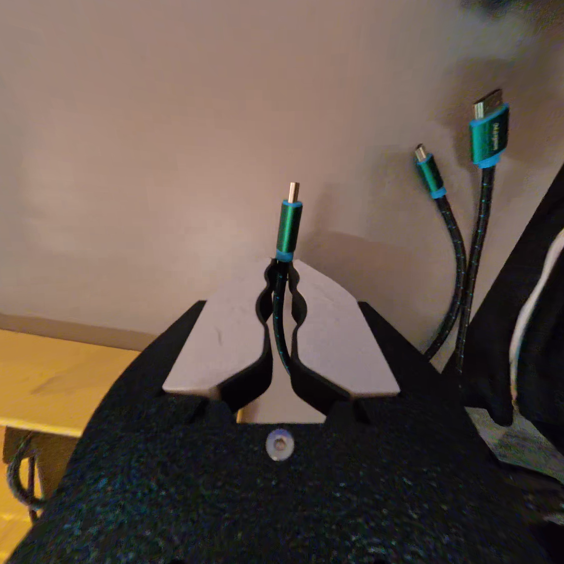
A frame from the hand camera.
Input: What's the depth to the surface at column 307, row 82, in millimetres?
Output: The surface at column 307, row 82 lies at roughly 180 millimetres from the camera.
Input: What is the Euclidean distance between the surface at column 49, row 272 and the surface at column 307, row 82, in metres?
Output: As the crow flies, the surface at column 49, row 272 to the surface at column 307, row 82 is 0.288 metres.
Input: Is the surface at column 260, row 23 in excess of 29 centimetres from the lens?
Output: no
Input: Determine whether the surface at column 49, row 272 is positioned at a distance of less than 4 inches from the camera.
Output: no
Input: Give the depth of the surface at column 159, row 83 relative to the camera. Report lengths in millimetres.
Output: In camera coordinates, the surface at column 159, row 83 has a depth of 184 millimetres.
